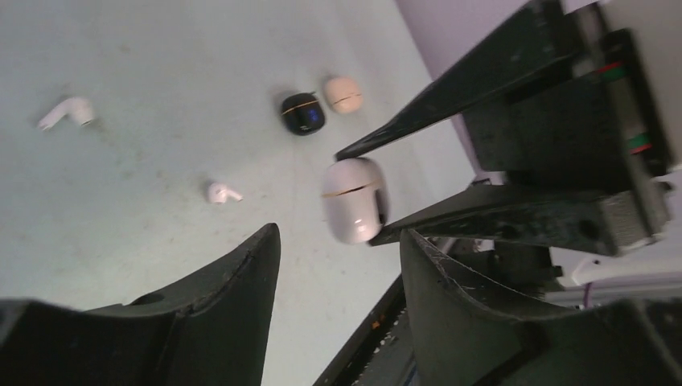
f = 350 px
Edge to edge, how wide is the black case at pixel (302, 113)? roughly 48 millimeters
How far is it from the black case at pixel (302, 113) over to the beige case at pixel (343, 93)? roughly 85 millimeters
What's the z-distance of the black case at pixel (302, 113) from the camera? Depth: 364 millimeters.
